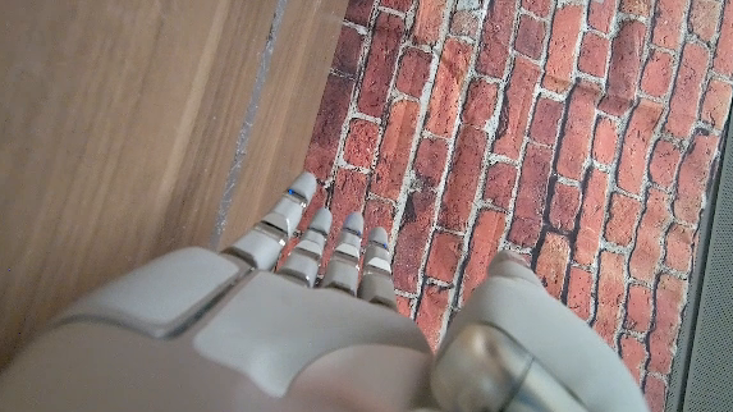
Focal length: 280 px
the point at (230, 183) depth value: 256 mm
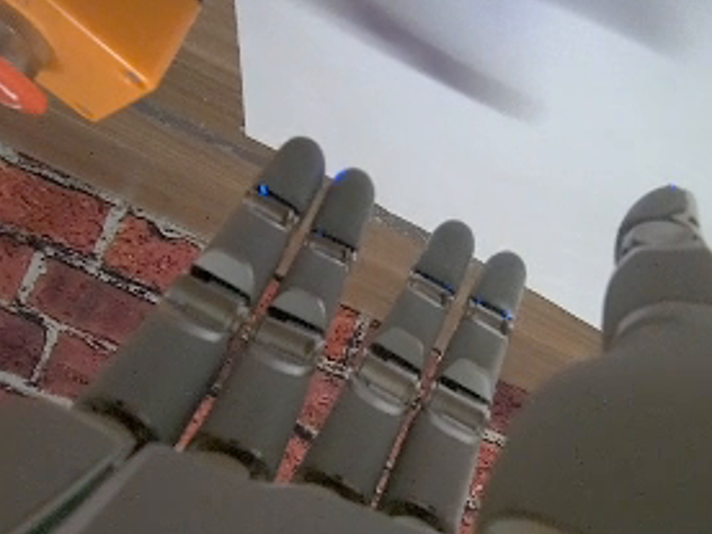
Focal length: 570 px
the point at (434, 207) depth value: 330 mm
